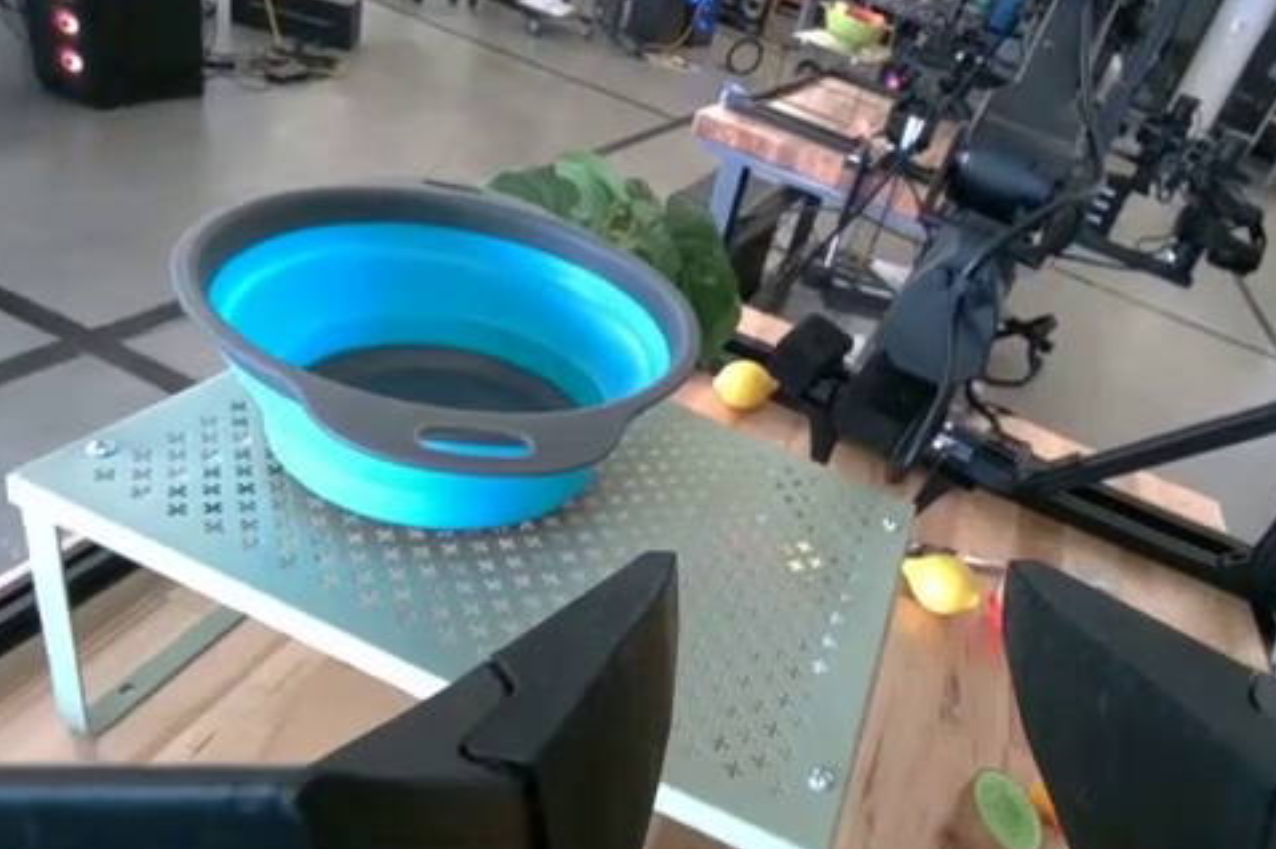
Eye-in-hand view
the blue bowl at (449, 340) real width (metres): 0.167
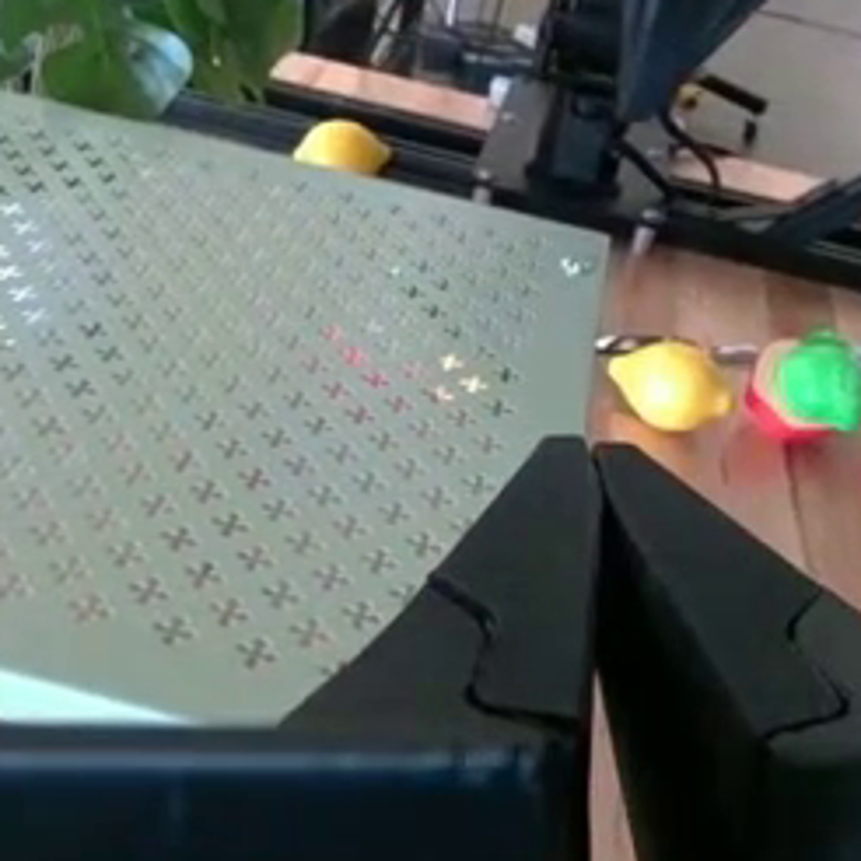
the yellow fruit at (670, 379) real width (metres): 0.046
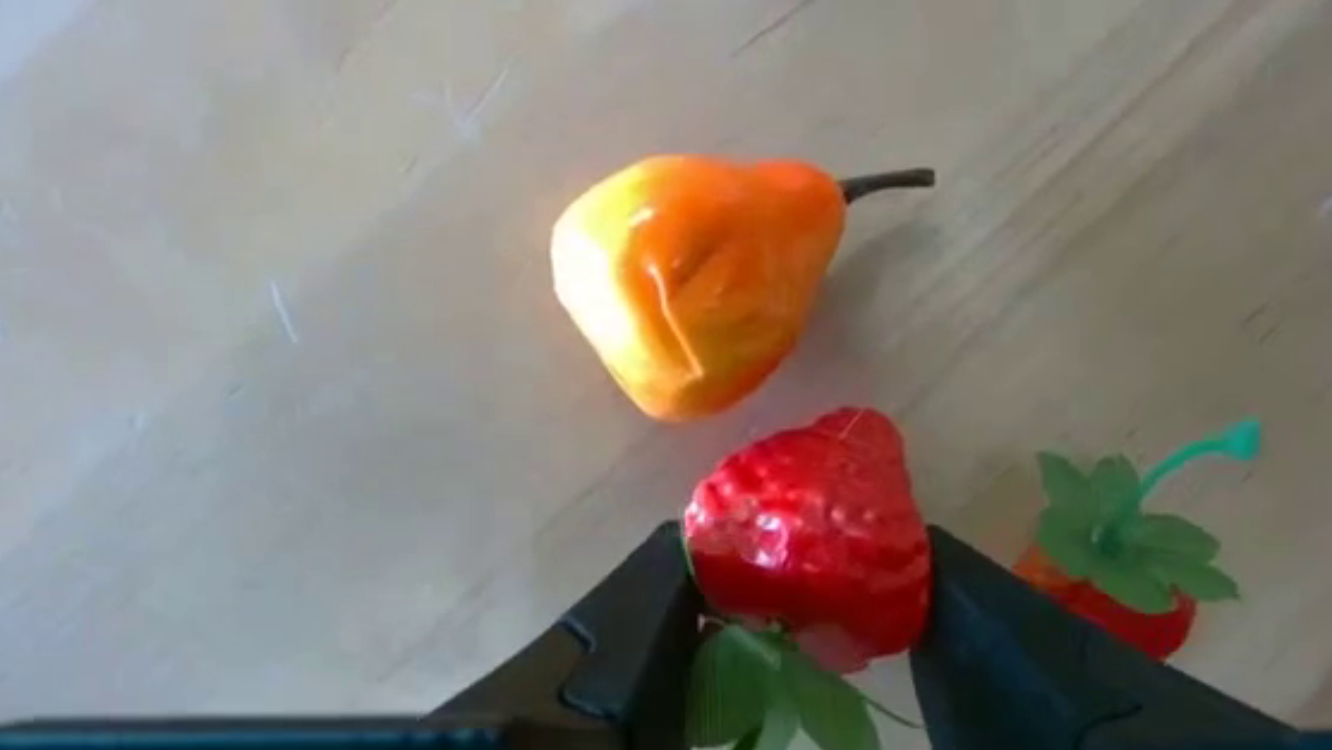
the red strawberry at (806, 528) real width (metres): 0.027
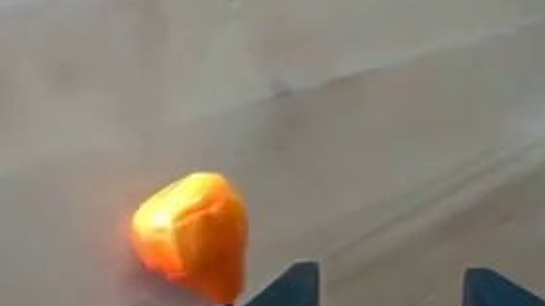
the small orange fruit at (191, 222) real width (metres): 0.030
